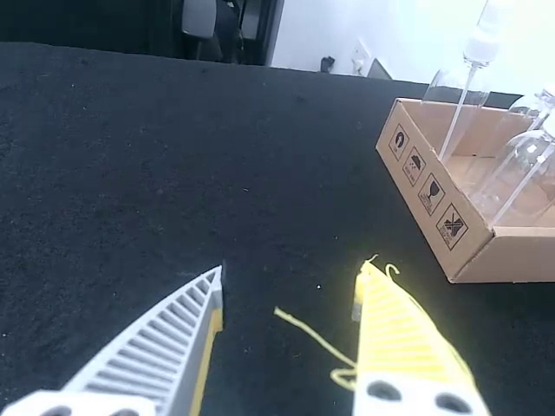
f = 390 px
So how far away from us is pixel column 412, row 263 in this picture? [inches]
10.6
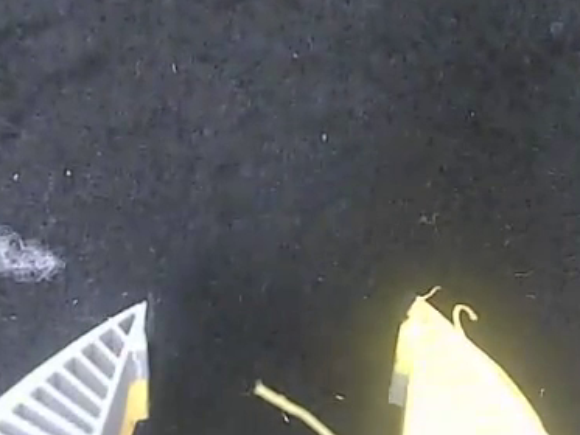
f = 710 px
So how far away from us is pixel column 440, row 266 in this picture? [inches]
6.3
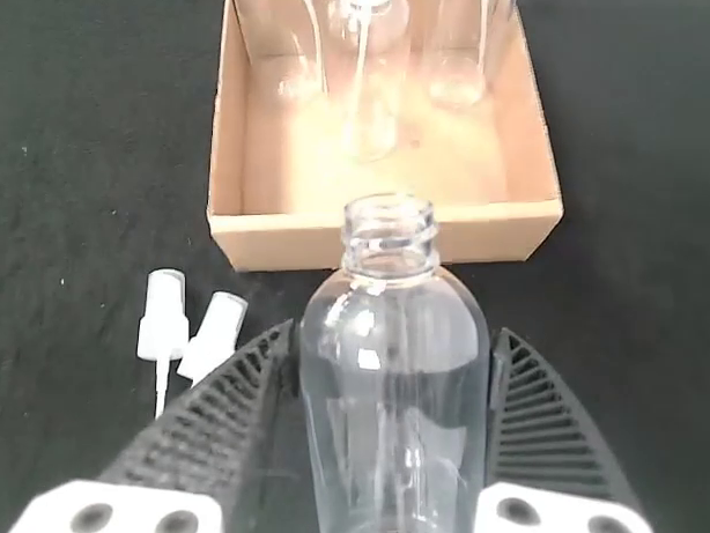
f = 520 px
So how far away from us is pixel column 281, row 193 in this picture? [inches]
11.7
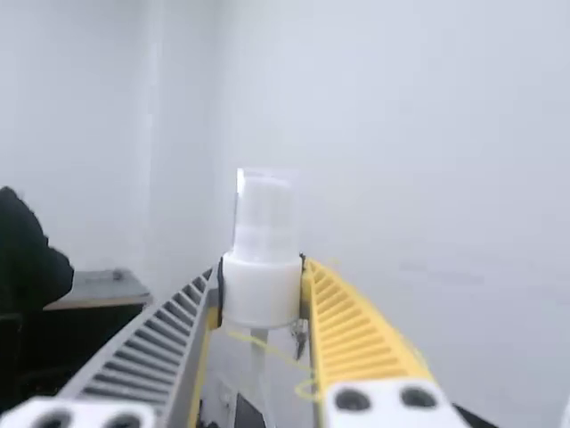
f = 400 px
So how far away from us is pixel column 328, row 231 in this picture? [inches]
33.1
